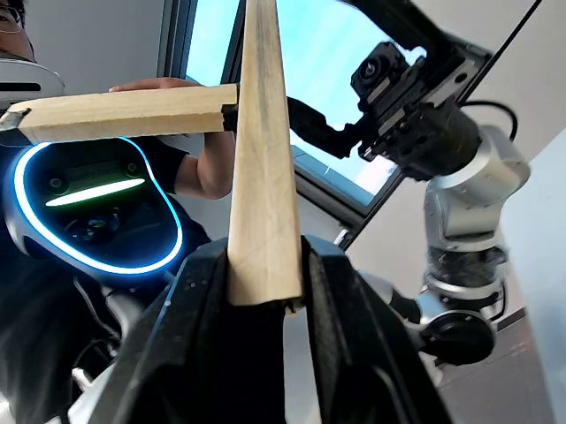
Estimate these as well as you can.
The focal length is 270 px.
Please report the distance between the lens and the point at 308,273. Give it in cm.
7.9 centimetres
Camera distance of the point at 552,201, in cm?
47.6 centimetres
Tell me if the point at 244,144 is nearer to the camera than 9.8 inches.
yes
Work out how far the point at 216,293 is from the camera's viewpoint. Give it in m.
0.066 metres
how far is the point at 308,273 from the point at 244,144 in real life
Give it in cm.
5.5 centimetres
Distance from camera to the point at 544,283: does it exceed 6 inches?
yes
